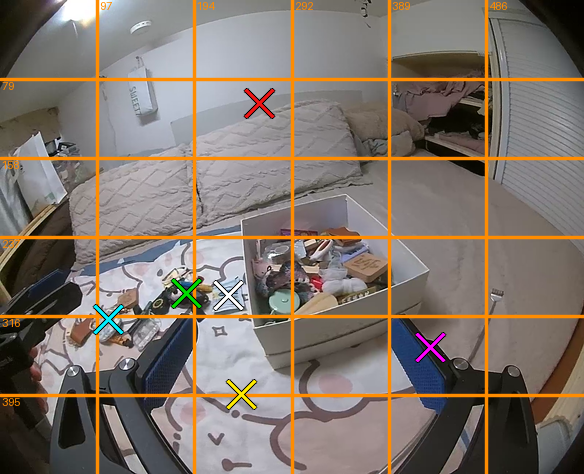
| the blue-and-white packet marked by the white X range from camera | 45 cm |
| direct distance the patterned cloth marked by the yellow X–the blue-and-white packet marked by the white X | 22 cm |
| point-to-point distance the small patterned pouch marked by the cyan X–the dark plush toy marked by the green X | 27 cm |
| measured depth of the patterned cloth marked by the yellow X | 28 cm |
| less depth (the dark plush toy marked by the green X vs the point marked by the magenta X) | The point marked by the magenta X |
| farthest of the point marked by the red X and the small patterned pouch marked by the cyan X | The point marked by the red X |
